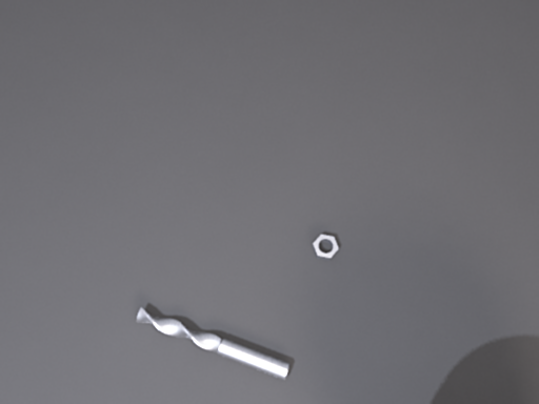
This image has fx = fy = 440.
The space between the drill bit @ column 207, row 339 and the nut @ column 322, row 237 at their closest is 0.060 m.
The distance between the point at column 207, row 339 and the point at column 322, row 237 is 0.085 m.
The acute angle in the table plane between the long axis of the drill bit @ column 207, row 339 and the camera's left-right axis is 20°.
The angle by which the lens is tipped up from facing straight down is 21°.
